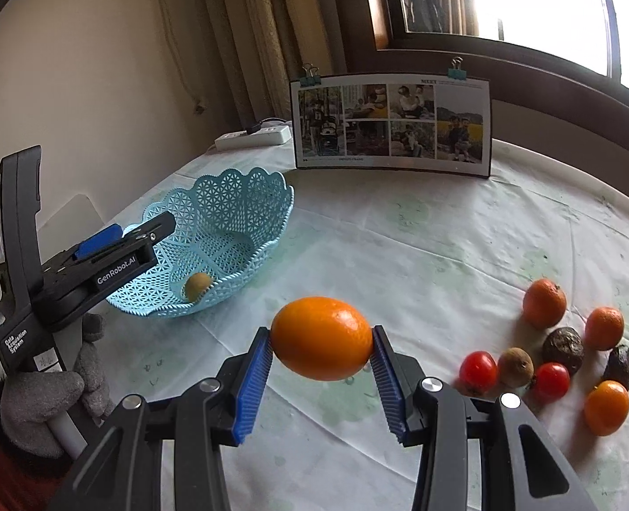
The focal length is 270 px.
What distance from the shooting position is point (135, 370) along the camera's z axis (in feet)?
0.635

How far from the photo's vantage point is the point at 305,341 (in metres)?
0.102

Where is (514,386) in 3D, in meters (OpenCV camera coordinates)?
(0.128, 0.083, 0.124)

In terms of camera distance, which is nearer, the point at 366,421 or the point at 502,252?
the point at 366,421

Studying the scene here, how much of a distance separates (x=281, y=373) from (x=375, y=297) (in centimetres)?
9.3

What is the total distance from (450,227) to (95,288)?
0.299 metres

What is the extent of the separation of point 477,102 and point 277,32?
0.633 meters

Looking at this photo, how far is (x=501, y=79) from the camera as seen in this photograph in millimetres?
449

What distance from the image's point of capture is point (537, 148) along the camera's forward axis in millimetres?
470

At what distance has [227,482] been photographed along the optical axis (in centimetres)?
12.1

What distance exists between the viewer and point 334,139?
373 millimetres

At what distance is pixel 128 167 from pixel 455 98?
862 mm

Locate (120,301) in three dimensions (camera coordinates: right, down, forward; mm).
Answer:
(-177, 40, 199)

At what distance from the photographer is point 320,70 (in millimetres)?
680

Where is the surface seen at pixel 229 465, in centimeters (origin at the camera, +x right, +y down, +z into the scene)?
(-5.6, 13.5, 13.1)

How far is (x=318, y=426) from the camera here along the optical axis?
0.478 ft

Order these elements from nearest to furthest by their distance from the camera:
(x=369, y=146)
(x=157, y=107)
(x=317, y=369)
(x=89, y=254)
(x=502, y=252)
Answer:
1. (x=317, y=369)
2. (x=89, y=254)
3. (x=502, y=252)
4. (x=369, y=146)
5. (x=157, y=107)

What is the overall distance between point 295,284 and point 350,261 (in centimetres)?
5.4

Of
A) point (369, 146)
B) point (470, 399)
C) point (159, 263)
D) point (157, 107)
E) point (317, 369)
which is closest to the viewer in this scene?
point (470, 399)

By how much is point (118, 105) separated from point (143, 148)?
0.178m

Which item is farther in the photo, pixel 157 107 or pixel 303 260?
pixel 157 107

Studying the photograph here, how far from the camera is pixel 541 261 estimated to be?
196mm

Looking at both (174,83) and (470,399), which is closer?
(470,399)
